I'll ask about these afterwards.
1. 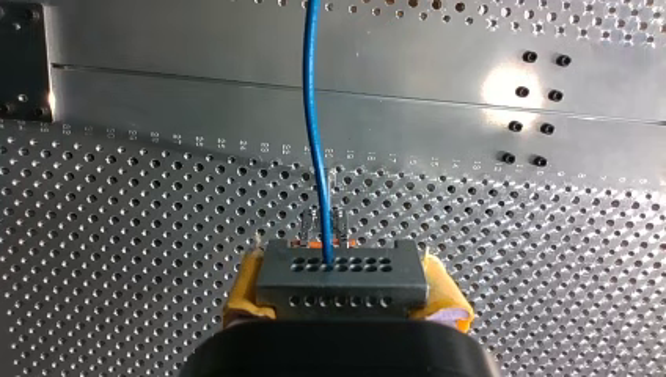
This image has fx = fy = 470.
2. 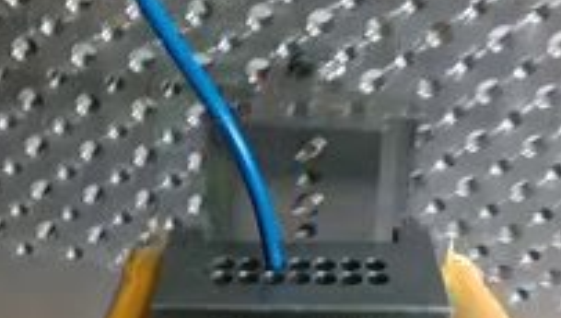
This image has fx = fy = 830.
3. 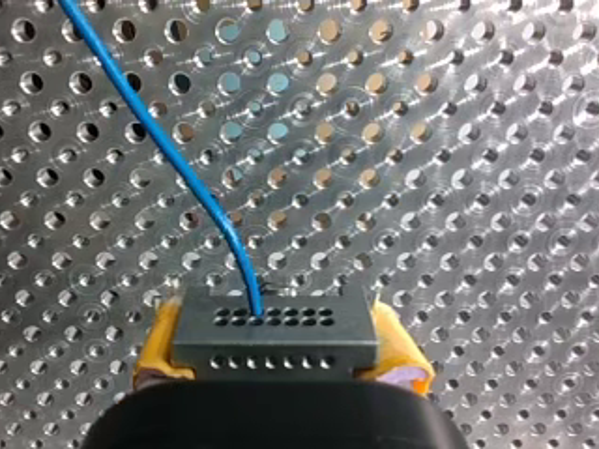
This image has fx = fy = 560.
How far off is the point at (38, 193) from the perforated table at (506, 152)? I'd say 20.6 cm.
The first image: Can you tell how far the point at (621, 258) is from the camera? 47.6 cm or so.
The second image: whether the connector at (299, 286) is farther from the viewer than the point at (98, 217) no
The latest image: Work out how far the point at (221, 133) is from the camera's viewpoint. Its depth is about 24.1 cm.
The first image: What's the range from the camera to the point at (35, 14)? 39.7 cm from the camera.
